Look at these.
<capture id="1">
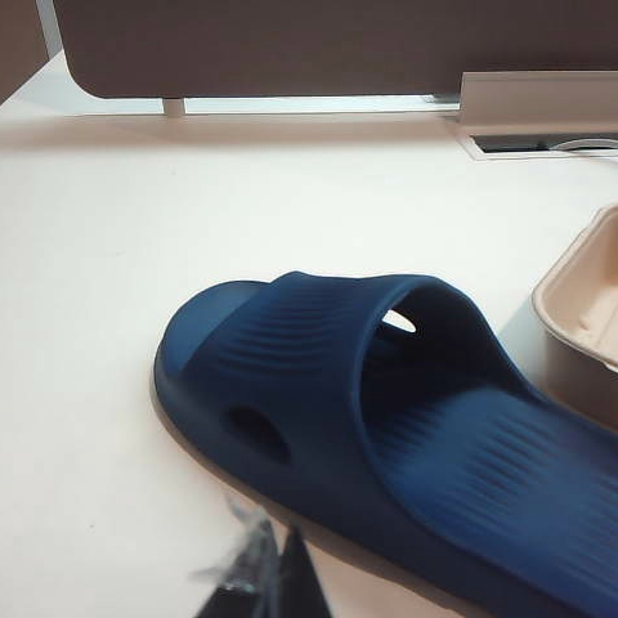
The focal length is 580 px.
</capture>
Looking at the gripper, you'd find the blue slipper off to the right in this shot.
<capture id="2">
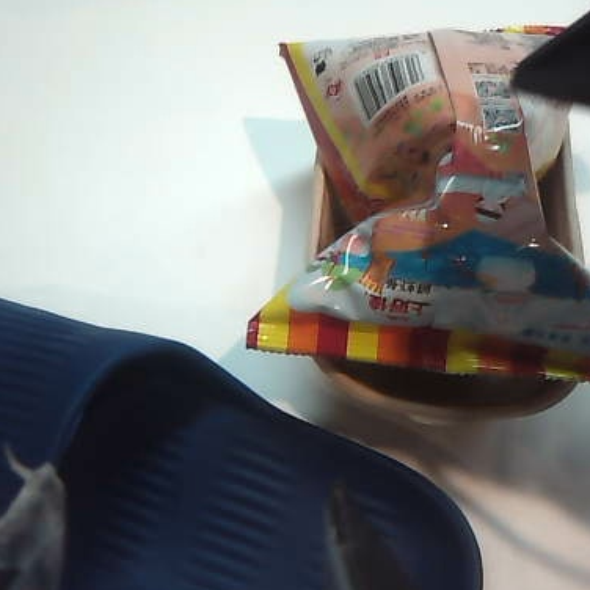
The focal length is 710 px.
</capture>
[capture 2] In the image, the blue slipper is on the left.
